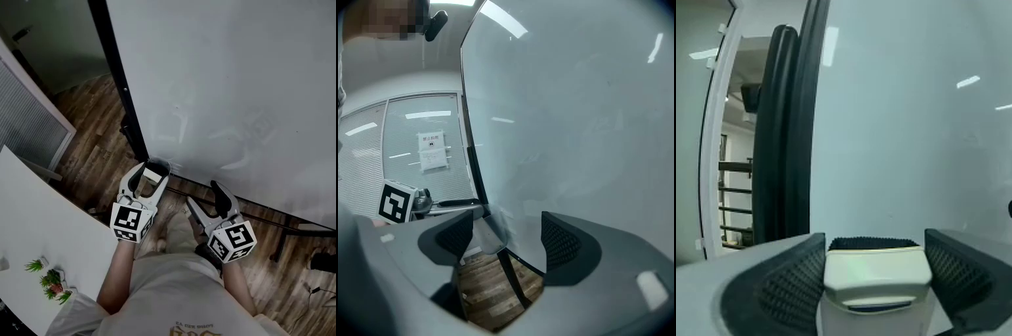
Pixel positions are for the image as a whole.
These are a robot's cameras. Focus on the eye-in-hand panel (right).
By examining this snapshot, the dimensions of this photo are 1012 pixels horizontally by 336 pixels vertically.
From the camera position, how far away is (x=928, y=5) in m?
0.133

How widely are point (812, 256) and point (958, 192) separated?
5.43 inches

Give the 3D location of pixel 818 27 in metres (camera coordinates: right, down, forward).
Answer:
(-0.024, -0.114, 0.122)

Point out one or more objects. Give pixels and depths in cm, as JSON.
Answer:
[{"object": "eraser", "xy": [869, 302], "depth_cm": 6.9}]

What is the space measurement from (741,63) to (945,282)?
379.1cm

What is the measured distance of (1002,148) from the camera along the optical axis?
15.1 cm

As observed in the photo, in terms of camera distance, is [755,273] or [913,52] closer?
[755,273]

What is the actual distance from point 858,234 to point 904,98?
0.383ft

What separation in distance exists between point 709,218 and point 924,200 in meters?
1.641

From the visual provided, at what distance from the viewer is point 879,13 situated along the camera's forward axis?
128 millimetres

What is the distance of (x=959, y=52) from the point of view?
0.139m

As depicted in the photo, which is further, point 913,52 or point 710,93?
point 710,93

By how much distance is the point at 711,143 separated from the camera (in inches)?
49.05

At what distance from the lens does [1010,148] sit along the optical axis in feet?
0.498

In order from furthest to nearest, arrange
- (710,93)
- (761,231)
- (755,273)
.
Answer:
1. (710,93)
2. (761,231)
3. (755,273)

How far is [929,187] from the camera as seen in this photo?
0.466ft

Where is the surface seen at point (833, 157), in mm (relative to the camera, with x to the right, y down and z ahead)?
(-7, -7, 132)

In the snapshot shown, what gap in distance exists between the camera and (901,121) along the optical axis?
0.446 ft
